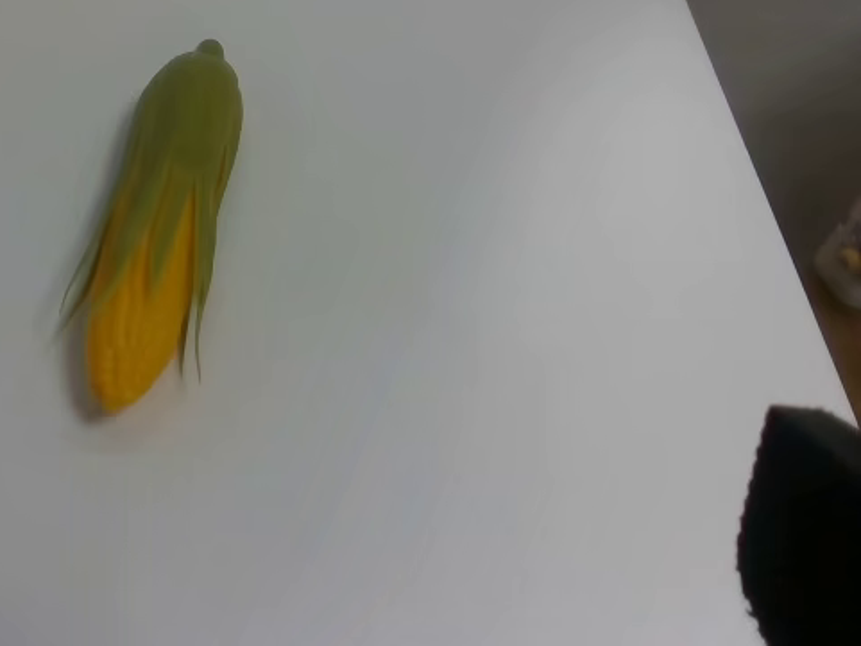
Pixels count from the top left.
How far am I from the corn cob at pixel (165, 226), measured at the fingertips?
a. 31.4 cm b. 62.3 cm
a
